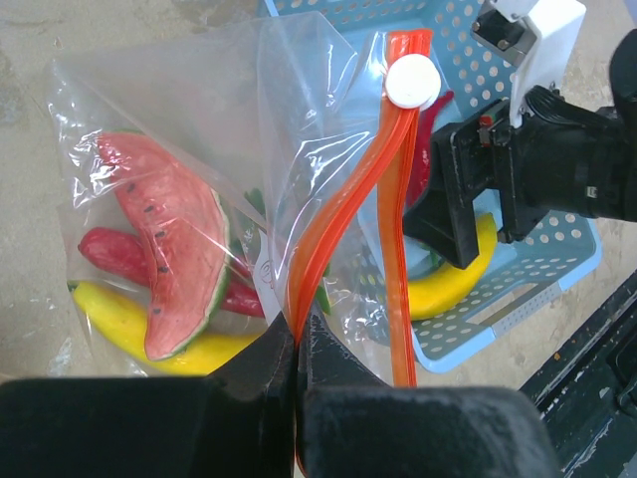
Query: How far away does the surface at 60,169 sit from the point where this was shot? Round it.
Result: about 27 cm
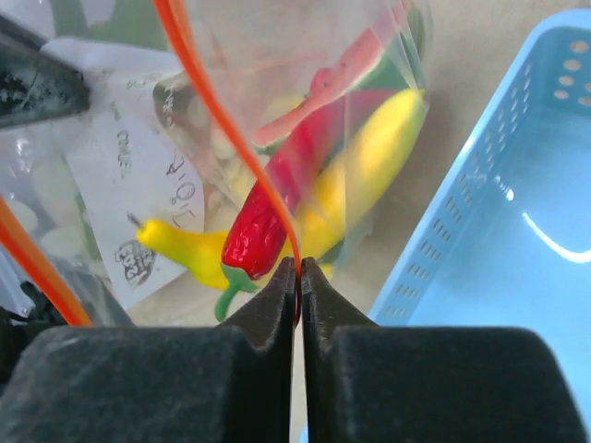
Query: How far away does the surface at 237,417 sit from the point where this was shot? Round it.
Result: about 4 cm
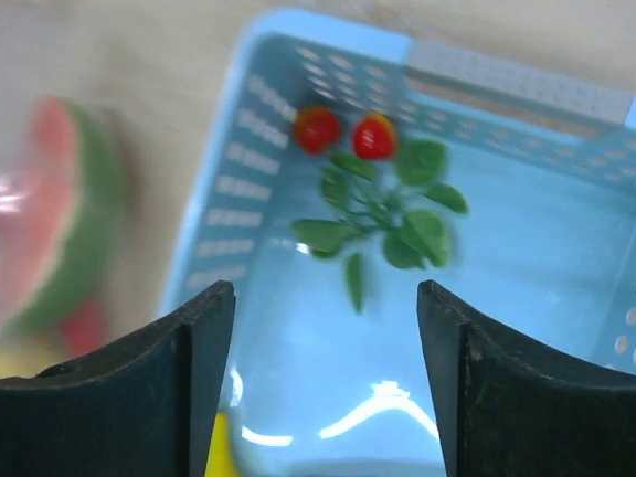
Query: How far away does the surface at 351,452 sit from the point where this was shot? Round it.
Result: about 25 cm
